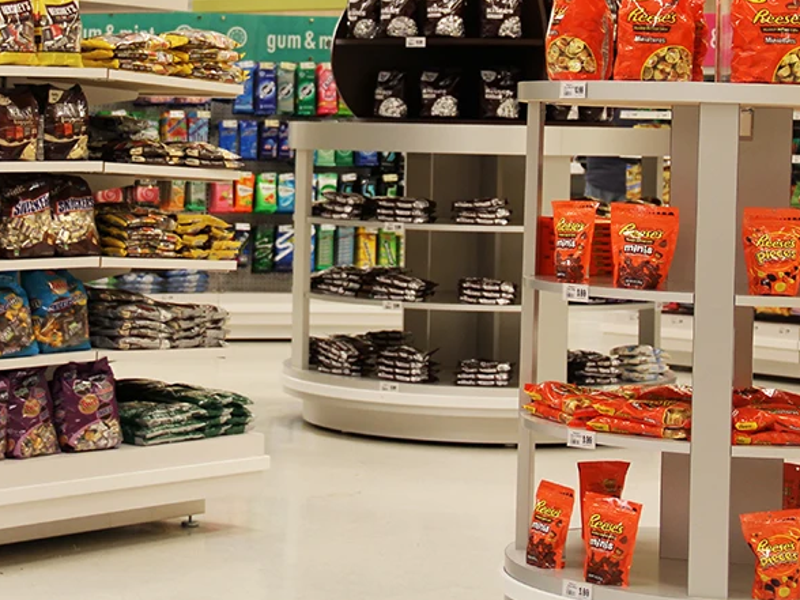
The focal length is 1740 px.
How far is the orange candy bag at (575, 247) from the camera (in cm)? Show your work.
Endpoints: (574, 200), (574, 284)
True span ≈ 19.2 cm
Span in the image = 284 − 200 = 84 px
Distance = focal length × true span / span in the image = 1740 × 19.2 / 84 = 397.7 cm
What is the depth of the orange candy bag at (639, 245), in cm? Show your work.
Endpoints: (644, 203), (644, 289)
True span ≈ 19.4 cm
Span in the image = 289 − 203 = 86 px
Distance = focal length × true span / span in the image = 1740 × 19.4 / 86 = 392.5 cm
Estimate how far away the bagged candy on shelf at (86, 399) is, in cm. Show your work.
Endpoints: (80, 362), (90, 451)
True span ≈ 27.7 cm
Span in the image = √((90 − 80)² + (451 − 362)²) = 90 px
Distance = focal length × true span / span in the image = 1740 × 27.7 / 90 = 535.5 cm
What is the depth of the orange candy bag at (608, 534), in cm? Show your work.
Endpoints: (611, 496), (612, 586)
True span ≈ 19.8 cm
Span in the image = √((612 − 611)² + (586 − 496)²) = 90 px
Distance = focal length × true span / span in the image = 1740 × 19.8 / 90 = 382.8 cm
